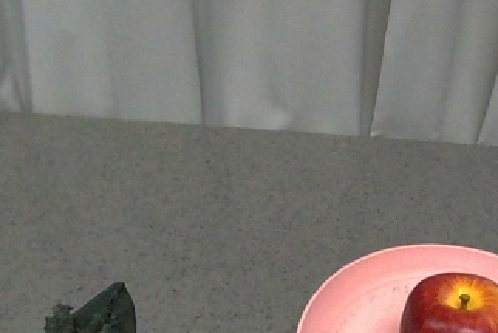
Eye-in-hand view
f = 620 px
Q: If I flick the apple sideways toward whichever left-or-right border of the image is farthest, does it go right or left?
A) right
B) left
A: B
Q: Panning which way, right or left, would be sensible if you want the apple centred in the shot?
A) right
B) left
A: A
